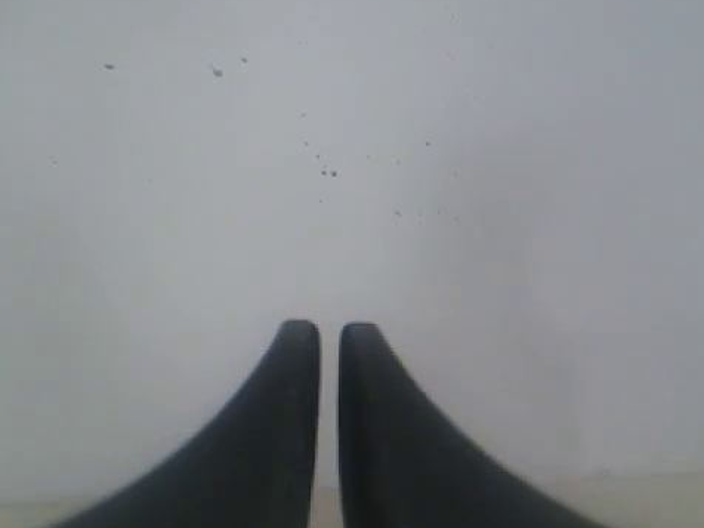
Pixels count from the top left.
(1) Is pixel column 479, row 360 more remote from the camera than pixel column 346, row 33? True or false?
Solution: True
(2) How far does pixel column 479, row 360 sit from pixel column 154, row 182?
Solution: Somewhere around 14.4 inches.
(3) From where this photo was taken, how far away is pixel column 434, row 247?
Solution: 28.0 inches.
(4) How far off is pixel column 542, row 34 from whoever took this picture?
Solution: Somewhere near 26.1 inches.
